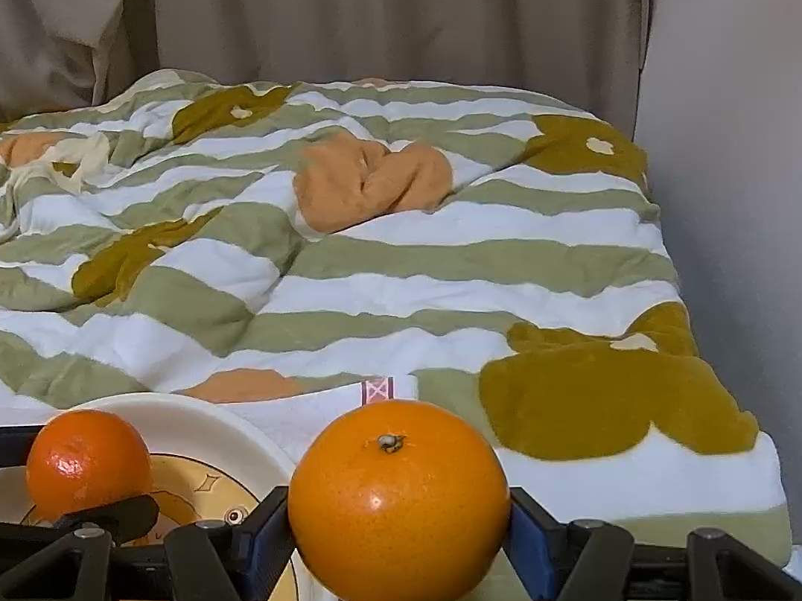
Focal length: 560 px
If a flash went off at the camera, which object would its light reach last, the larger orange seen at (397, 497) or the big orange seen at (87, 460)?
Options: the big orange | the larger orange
the big orange
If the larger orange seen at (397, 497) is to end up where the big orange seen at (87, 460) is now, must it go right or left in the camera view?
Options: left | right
left
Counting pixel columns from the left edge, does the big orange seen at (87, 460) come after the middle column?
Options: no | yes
no
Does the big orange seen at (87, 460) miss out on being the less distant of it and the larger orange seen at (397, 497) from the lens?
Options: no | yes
yes
